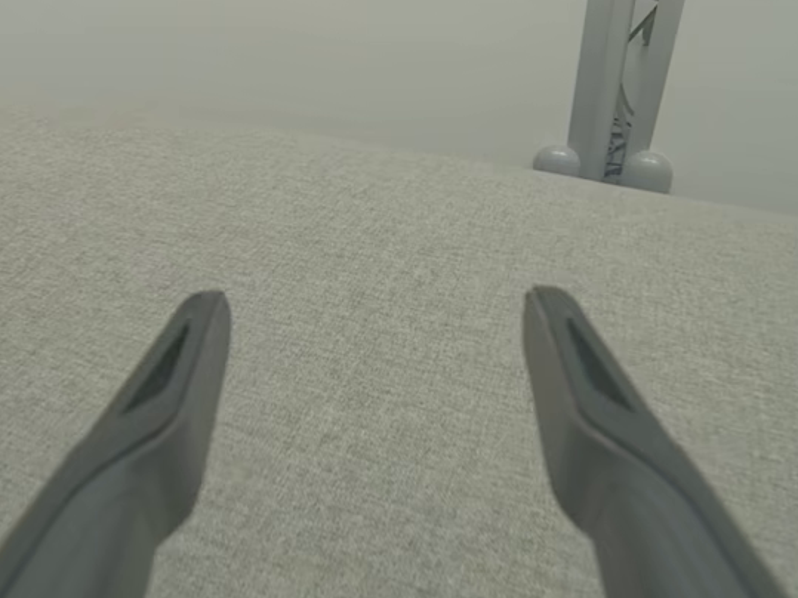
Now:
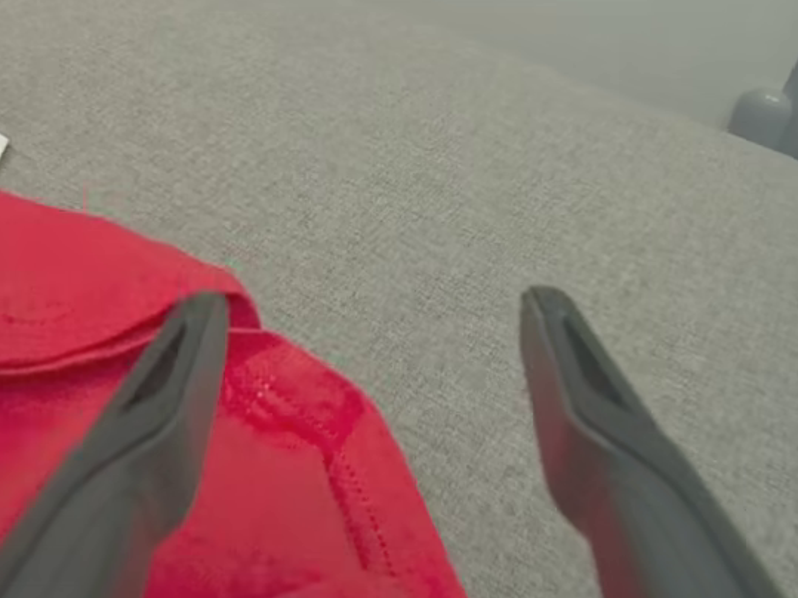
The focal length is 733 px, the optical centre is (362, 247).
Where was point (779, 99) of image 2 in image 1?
[566, 153]
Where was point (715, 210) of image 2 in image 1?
[490, 214]
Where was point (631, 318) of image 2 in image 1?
[424, 302]
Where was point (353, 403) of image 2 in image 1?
hidden
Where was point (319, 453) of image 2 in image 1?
hidden
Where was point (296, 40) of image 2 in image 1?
[103, 144]
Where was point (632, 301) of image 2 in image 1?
[424, 289]
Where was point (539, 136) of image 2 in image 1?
[334, 184]
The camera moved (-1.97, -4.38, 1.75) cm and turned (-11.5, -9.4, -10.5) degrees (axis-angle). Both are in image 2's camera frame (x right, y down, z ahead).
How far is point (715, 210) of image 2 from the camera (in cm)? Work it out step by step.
In image 1: (490, 214)
Lens distortion: small
With the camera's turn undone = (490, 214) rotated by (11.5, 9.4, 10.5) degrees = (642, 96)
Disparity in y = 96 - 210 = -114 px
Pixels from centre = 96 - 247 = -151 px
Depth = (focal length * move down - pixels from centre * move ahead) / disparity = (733 * (-4.38) - (-151) * 1.75) / (-114) = (-3210.54 - (-264.25)) / (-114) = -2946.29 / (-114) = 25.8 cm
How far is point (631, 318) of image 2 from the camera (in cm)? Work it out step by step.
In image 1: (424, 302)
Lens distortion: small
With the camera's turn undone = (424, 302) rotated by (11.5, 9.4, 10.5) degrees = (550, 176)
Disparity in y = 176 - 318 = -142 px
Pixels from centre = 176 - 247 = -71 px
Depth = (focal length * move down - pixels from centre * move ahead) / disparity = (733 * (-4.38) - (-71) * 1.75) / (-142) = (-3210.54 - (-124.25)) / (-142) = -3086.29 / (-142) = 21.7 cm
